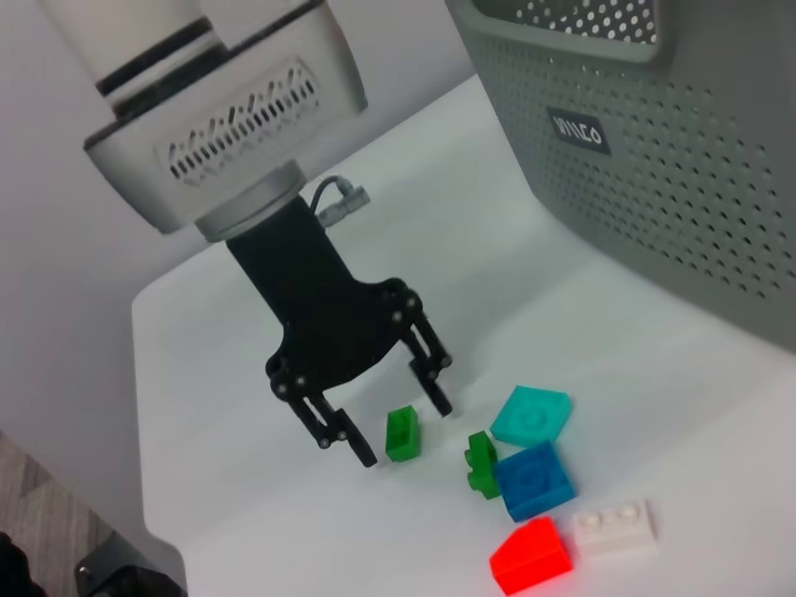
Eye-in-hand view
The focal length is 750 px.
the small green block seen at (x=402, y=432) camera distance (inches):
16.8
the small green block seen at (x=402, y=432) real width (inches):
0.8
